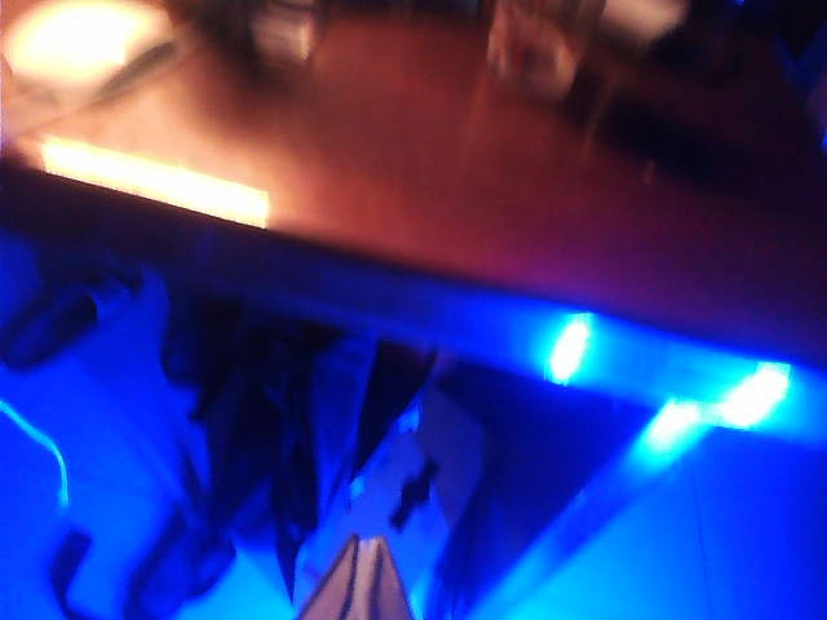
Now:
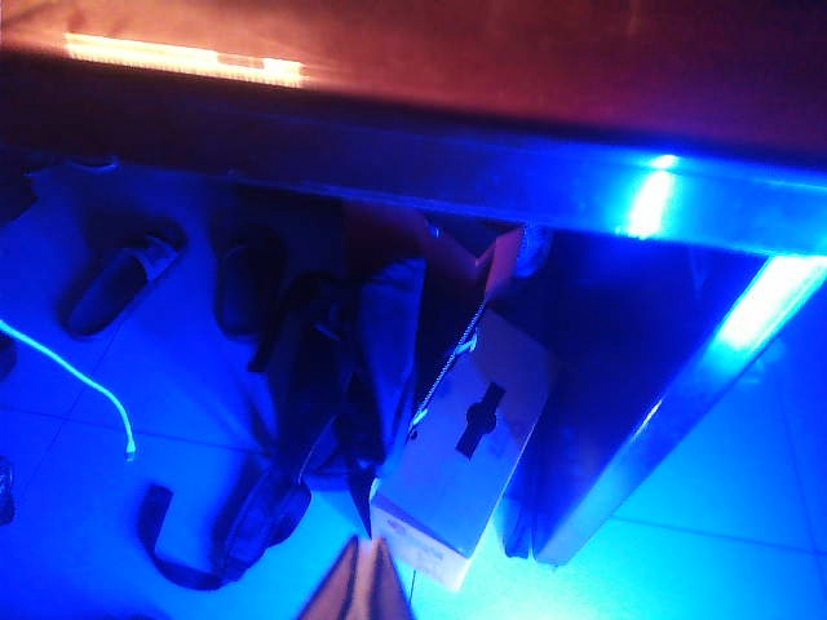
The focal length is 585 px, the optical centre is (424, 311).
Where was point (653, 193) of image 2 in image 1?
[572, 340]
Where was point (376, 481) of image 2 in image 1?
[305, 548]
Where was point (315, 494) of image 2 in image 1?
[241, 554]
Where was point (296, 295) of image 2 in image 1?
[246, 348]
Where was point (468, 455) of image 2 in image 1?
[399, 529]
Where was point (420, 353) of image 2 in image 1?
[362, 424]
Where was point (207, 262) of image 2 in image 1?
[159, 306]
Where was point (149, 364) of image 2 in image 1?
[85, 405]
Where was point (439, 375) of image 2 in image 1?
[378, 447]
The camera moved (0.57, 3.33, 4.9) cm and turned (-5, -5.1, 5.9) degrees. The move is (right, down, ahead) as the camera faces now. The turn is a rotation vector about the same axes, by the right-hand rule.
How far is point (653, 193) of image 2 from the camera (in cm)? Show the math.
Match in image 1: (572, 340)
Lens distortion: small
With the camera's turn undone = (572, 340) rotated by (5, 5.1, -5.9) degrees = (629, 271)
Disparity in y = 271 - 193 = 78 px
Pixels from centre = 271 - 311 = -40 px
Depth = (focal length * move down - pixels from centre * move ahead) / disparity = (585 * 3.33 - (-40) * 4.9) / 78 = (1948.05 - (-196)) / 78 = 2144.05 / 78 = 27.5 cm
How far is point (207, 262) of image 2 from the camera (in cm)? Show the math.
Match in image 1: (159, 306)
Lens distortion: small
With the camera's turn undone = (159, 306) rotated by (5, 5.1, -5.9) degrees = (217, 280)
Disparity in y = 280 - 262 = 18 px
Pixels from centre = 280 - 311 = -31 px
Depth = (focal length * move down - pixels from centre * move ahead) / disparity = (585 * 3.33 - (-31) * 4.9) / 18 = (1948.05 - (-151.9)) / 18 = 2099.95 / 18 = 116.7 cm
